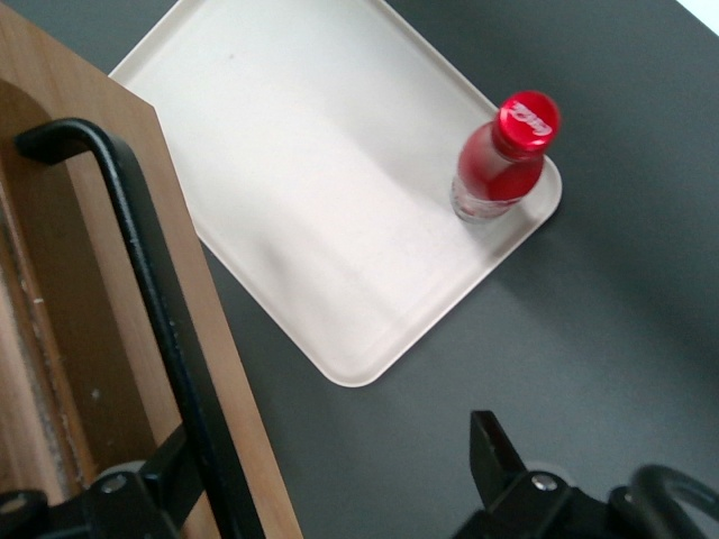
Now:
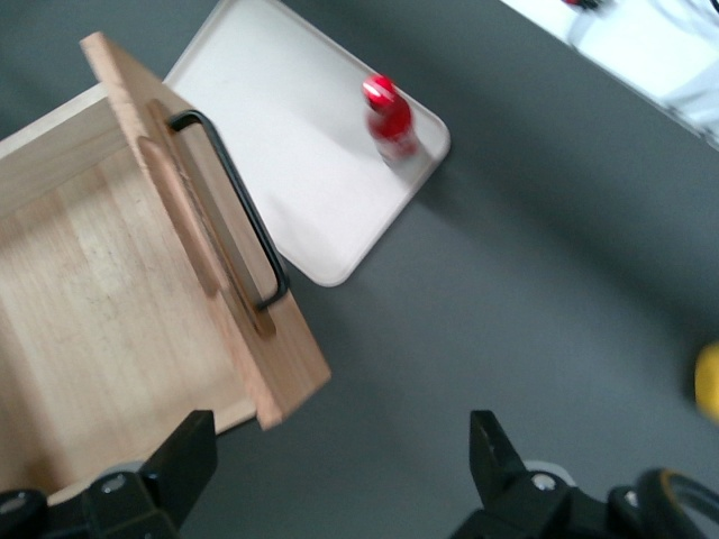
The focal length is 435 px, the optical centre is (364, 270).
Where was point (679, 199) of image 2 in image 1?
out of view
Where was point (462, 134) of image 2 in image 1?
[581, 191]
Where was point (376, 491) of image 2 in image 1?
out of view
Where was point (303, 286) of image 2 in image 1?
[307, 380]
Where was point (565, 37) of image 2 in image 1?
out of view
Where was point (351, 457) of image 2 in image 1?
out of view
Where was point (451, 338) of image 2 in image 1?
hidden
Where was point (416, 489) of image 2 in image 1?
out of view
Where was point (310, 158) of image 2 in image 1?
[344, 191]
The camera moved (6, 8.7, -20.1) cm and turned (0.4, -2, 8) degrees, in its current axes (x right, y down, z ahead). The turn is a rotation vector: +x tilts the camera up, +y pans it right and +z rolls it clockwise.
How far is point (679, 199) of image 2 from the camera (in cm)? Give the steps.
Same point in image 1: out of view, so can't triangulate
Estimated depth ≈ 52.2 cm
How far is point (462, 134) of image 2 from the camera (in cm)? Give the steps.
Same point in image 1: (581, 191)
Lens distortion: small
Without the rotation = (581, 191) rotated by (-0.4, 2, -8) degrees = (587, 162)
Parallax in x = 587 - 462 = 125 px
Pixels from centre = 587 - 364 = 223 px
Depth = (focal length · move right - pixels from centre · move ahead) / parallax = (435 · 6 - 223 · (-20.1)) / 125 = (2610 - (-4482.3)) / 125 = 7092.3 / 125 = 56.7 cm
